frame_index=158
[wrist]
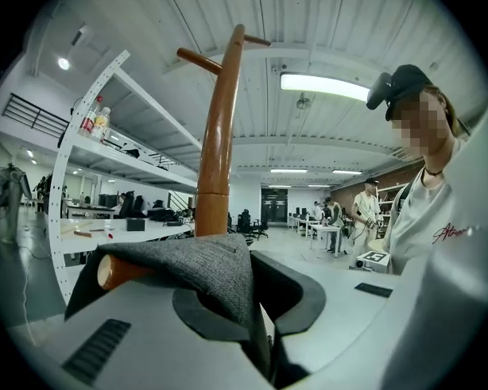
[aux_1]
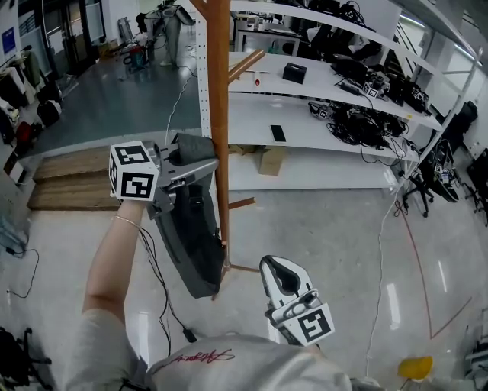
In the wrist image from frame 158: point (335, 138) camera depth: 2.34 m
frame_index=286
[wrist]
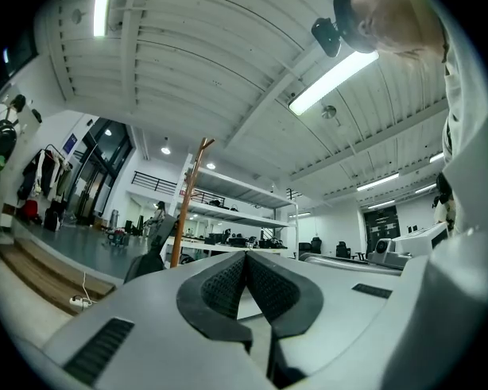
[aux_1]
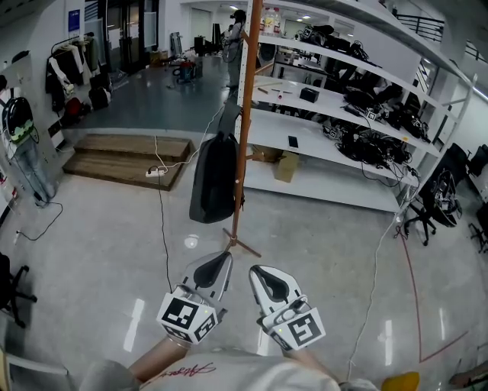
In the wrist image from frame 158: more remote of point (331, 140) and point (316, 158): point (316, 158)
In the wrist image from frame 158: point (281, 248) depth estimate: 3.43 m
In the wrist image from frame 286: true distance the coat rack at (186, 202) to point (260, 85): 1.70 m
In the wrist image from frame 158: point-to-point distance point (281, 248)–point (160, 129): 3.89 m
